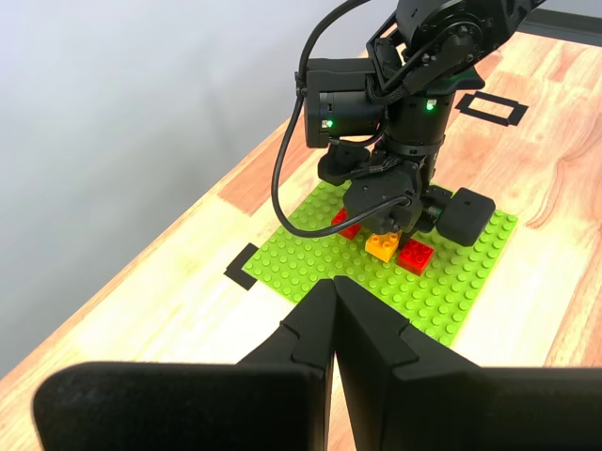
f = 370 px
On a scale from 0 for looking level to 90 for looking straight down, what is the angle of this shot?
52°
